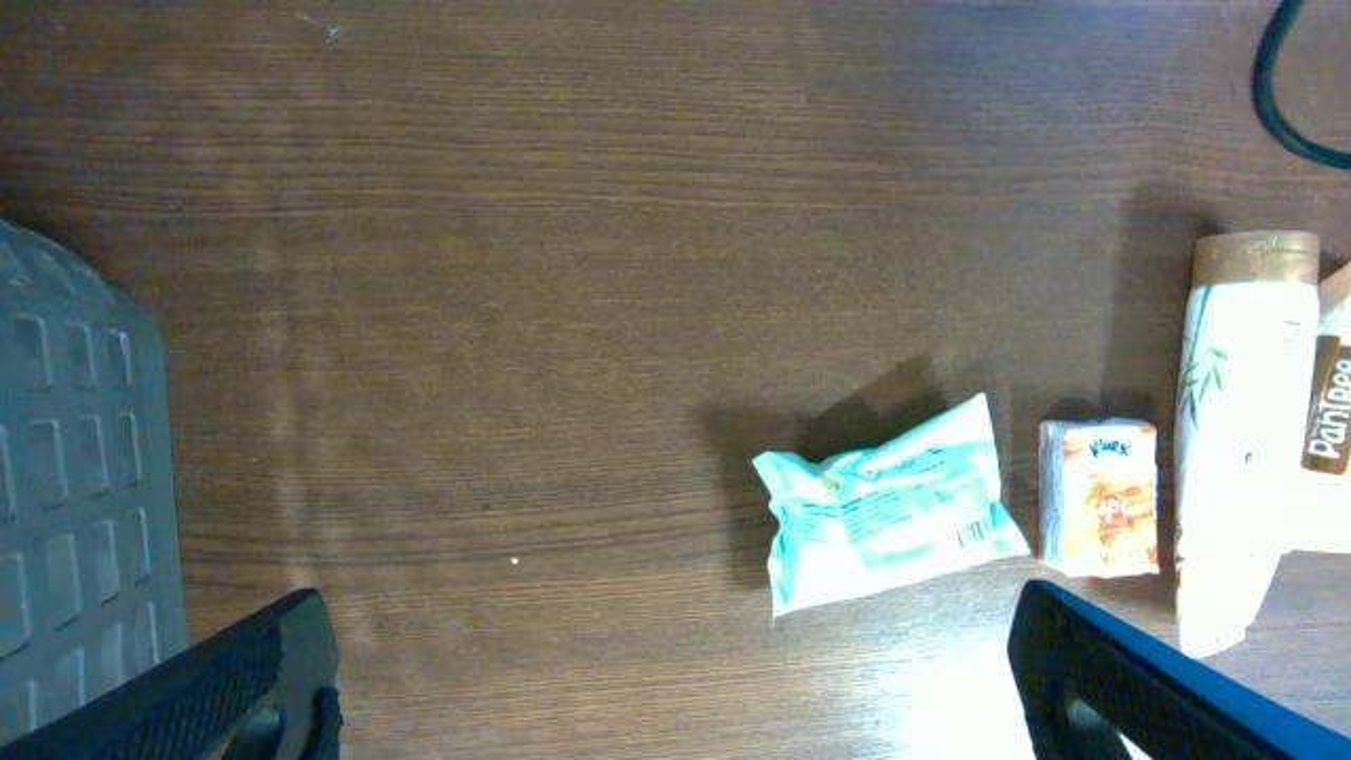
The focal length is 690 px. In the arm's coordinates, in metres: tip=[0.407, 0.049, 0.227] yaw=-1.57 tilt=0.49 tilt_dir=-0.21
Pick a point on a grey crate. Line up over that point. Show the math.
Grey crate: at (91, 577)
Spot straight below the gripper: (618, 461)
Offset right in the image ~ -0.181 m
Offset up in the image ~ -0.032 m
Image right, in the arm's axes = (cos(yaw), sin(yaw)) = (cos(-1.57), sin(-1.57)) = (0.001, -1.000)
Image up, in the arm's axes = (-sin(yaw), cos(yaw)) = (1.000, 0.001)
Move = offset right * image right + offset up * image up = -0.181 * (0.001, -1.000) + (-0.032) * (1.000, 0.001) = (-0.032, 0.181) m
Goal = tip + move = (0.407, 0.049) + (-0.032, 0.181) = (0.375, 0.230) m
Distance to move = sqrt((-0.032)**2 + 0.181**2) = 0.184 m
Lined up to begin with (within 0.02 m)? 0.184 >= 0.02, so no
